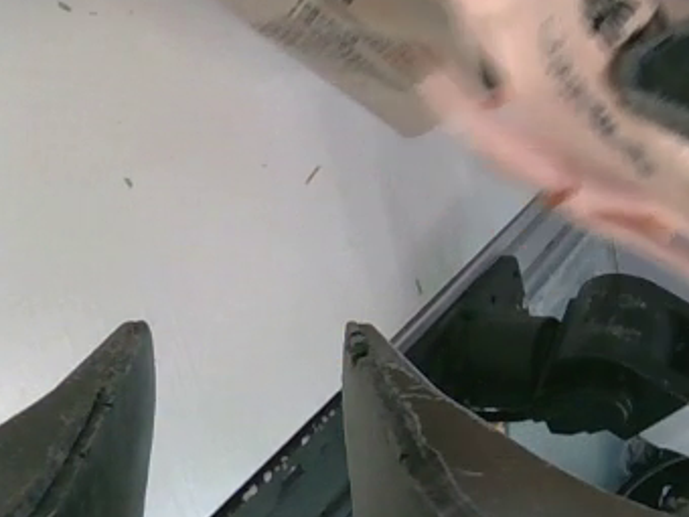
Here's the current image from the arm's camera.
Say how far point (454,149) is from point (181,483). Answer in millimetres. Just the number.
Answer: 320
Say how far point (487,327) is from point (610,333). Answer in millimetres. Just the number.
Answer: 84
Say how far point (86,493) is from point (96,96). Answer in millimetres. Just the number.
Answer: 305
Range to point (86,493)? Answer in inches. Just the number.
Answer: 3.3
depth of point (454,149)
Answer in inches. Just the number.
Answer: 24.3
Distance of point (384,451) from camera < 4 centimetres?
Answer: No
